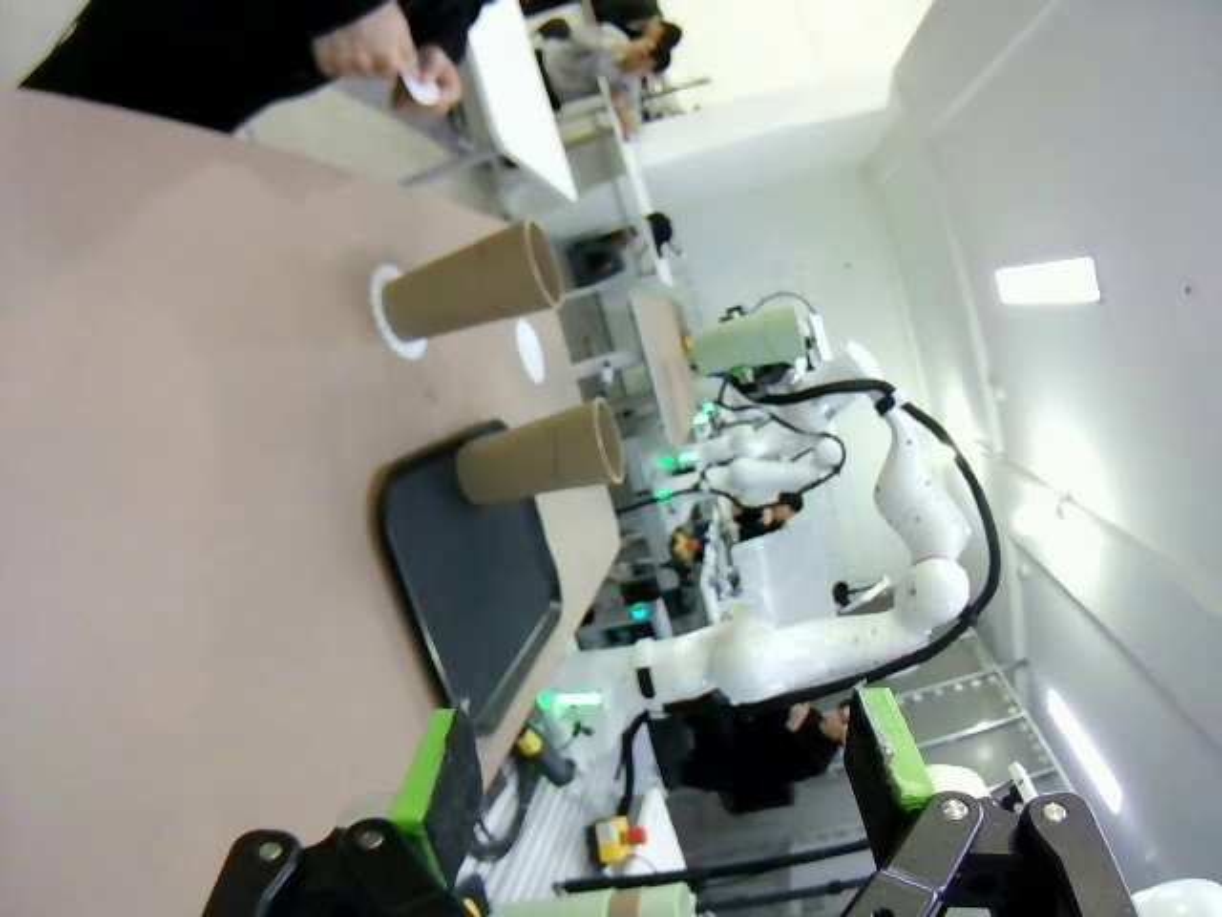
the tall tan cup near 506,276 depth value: 590 millimeters
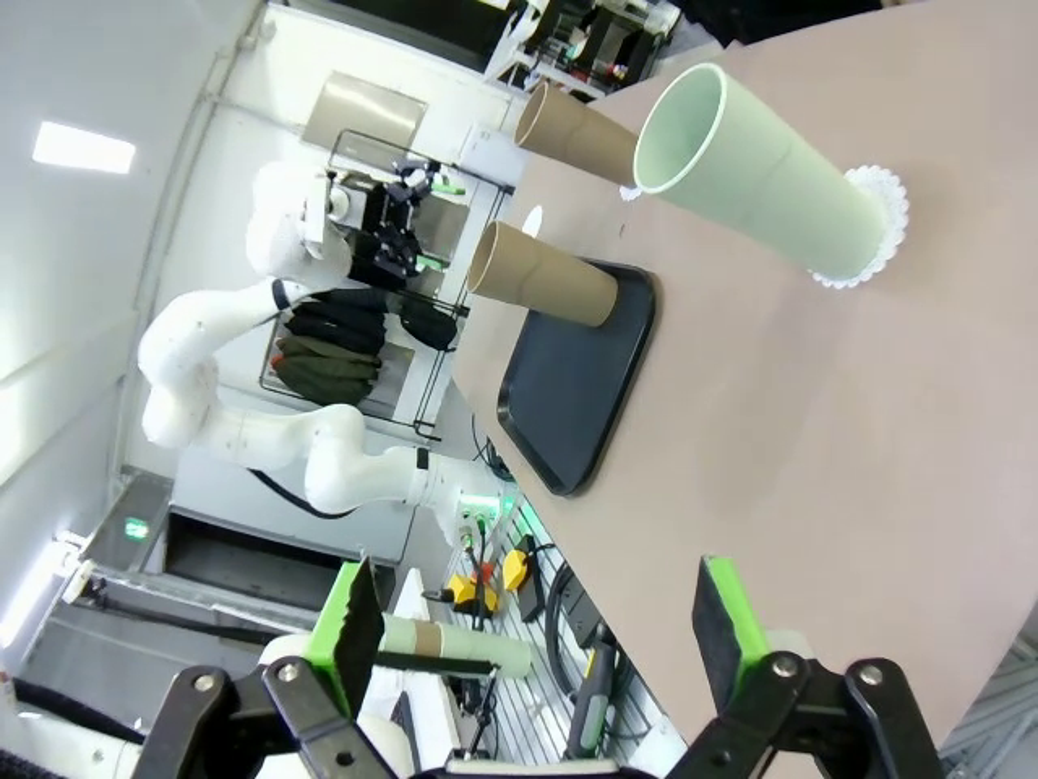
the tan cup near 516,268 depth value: 603 millimeters
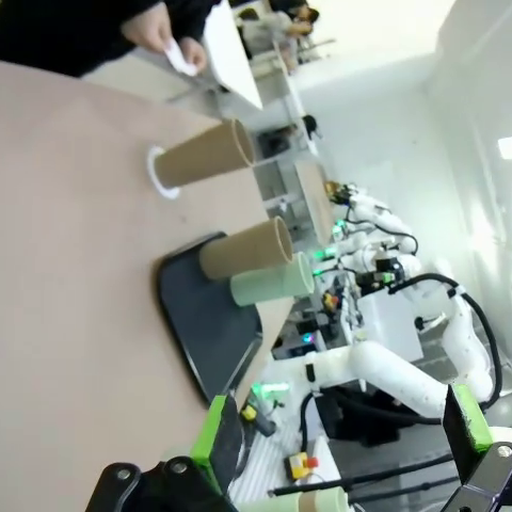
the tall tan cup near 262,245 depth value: 657 millimeters
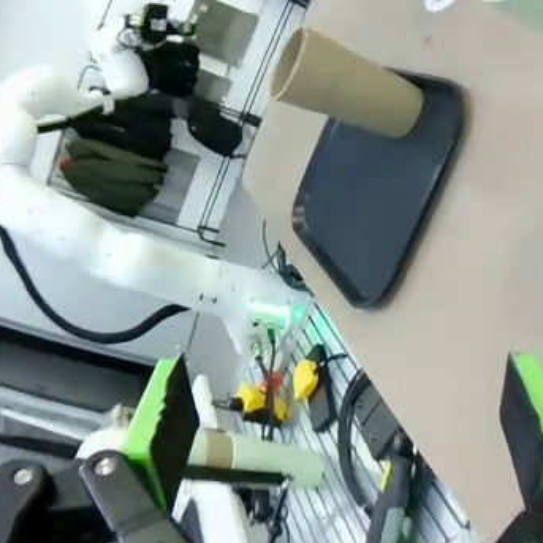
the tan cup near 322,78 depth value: 576 millimeters
